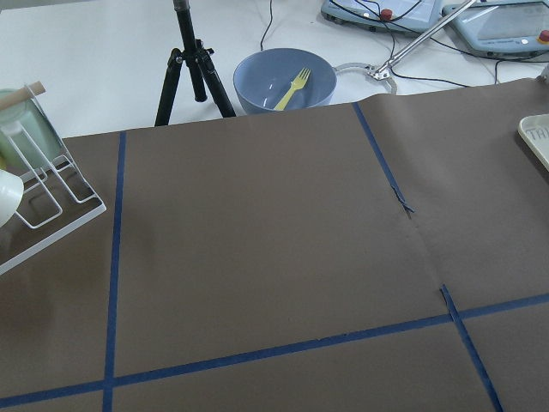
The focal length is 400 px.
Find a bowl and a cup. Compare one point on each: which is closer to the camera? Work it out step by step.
Bowl: at (263, 76), depth ~ 80.7 cm
Cup: at (21, 116), depth ~ 45.4 cm
Compare the depths: 45.4 < 80.7
Closer: cup
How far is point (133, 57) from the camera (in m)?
0.951
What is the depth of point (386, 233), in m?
0.540
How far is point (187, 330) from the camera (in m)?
0.462
